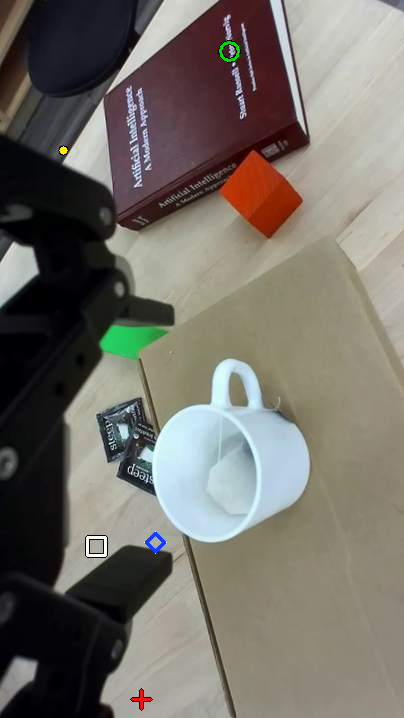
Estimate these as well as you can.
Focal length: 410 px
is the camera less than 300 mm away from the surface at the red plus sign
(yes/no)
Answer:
no
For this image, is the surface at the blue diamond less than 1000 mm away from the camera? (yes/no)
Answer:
yes
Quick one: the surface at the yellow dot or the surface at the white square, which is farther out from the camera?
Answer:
The surface at the yellow dot, I'd say.
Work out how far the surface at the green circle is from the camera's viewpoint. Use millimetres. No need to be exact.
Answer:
I'd estimate 442 mm.
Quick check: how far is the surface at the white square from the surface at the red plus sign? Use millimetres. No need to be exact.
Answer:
It comes to 171 mm.
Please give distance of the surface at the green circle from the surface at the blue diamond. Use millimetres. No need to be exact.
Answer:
approx 551 mm
